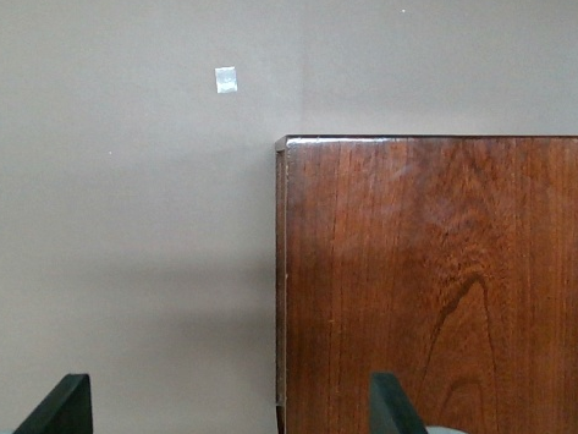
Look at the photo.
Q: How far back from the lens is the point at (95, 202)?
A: Around 0.568 meters.
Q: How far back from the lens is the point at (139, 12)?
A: Around 0.543 meters.
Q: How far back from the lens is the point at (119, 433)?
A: Around 0.607 meters.
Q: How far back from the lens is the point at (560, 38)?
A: Around 0.588 meters.
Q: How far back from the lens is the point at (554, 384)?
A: Around 0.414 meters.
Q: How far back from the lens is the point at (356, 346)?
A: Around 0.396 meters.
